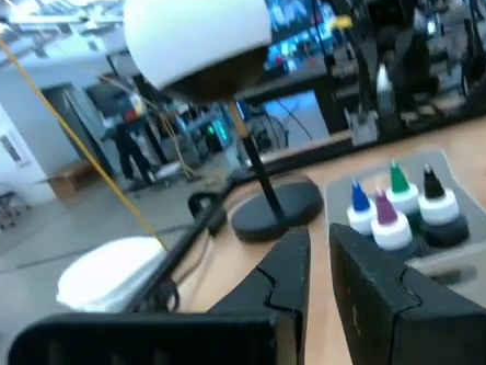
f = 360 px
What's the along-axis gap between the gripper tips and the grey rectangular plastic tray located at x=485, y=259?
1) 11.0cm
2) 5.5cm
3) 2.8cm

1

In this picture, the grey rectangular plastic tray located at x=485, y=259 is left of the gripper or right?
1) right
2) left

1

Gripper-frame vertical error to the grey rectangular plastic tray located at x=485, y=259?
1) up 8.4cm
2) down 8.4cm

2

